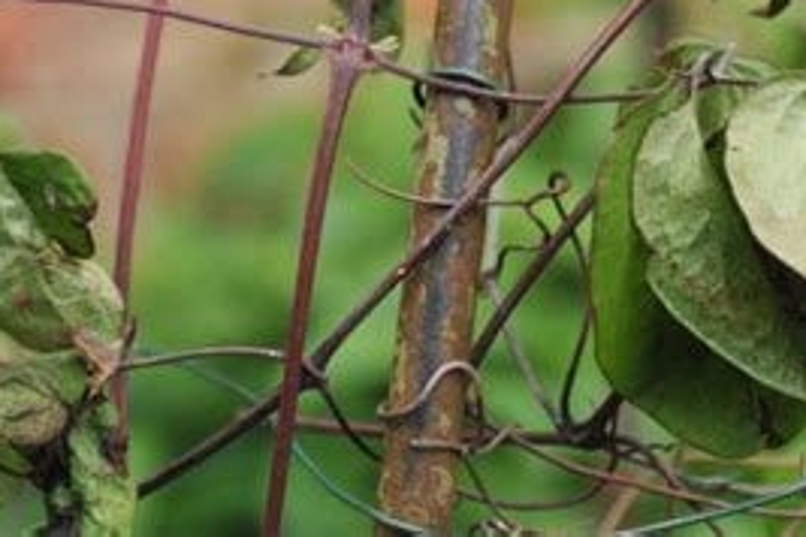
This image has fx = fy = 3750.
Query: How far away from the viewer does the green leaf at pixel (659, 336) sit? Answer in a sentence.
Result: The camera sees the green leaf at pixel (659, 336) at a depth of 876 mm.
